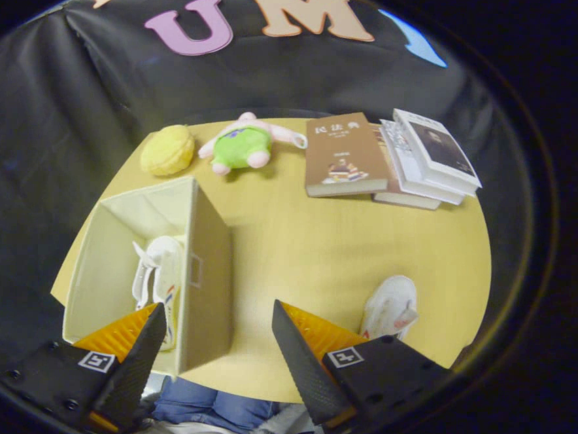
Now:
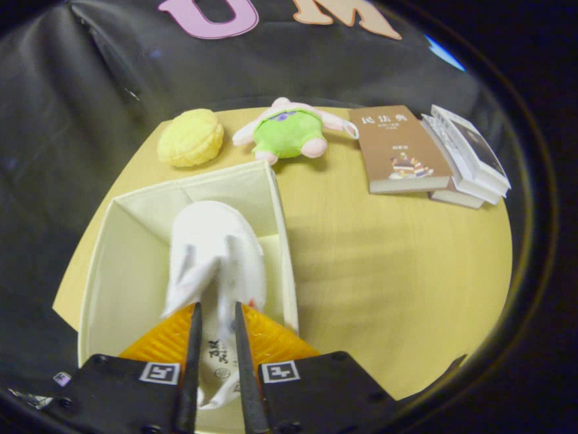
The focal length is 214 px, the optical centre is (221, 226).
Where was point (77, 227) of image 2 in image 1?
[75, 223]
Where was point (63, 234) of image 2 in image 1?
[62, 230]
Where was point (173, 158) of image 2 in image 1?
[151, 169]
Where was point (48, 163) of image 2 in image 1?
[49, 169]
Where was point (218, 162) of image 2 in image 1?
[190, 171]
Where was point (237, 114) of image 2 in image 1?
[208, 127]
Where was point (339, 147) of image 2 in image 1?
[289, 156]
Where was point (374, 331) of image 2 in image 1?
hidden
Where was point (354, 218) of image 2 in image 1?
[289, 218]
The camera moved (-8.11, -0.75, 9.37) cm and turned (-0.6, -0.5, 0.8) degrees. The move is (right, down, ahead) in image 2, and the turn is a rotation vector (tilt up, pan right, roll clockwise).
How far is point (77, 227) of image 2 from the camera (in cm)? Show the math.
Match in image 1: (75, 223)
Lens distortion: too large to triangulate
Estimated depth: about 66.0 cm
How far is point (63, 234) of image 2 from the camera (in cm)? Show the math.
Match in image 1: (62, 230)
Lens distortion: too large to triangulate
Estimated depth: about 61.2 cm
